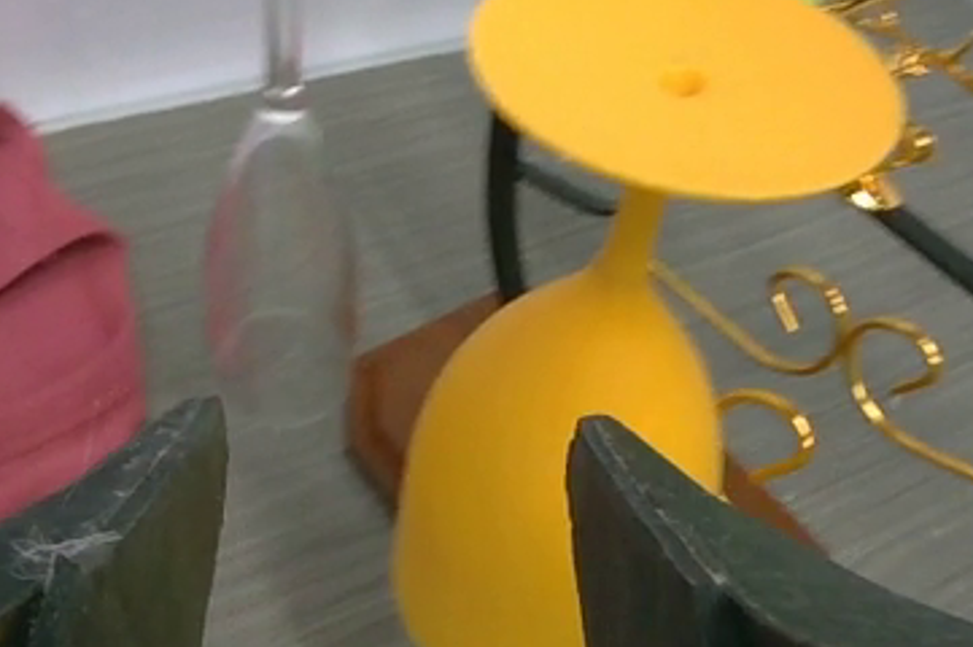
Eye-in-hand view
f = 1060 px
Q: Quick sanity check: is the stem near (281, 20) closer than 100mm to the end effector tips?
Options: No | Yes
A: No
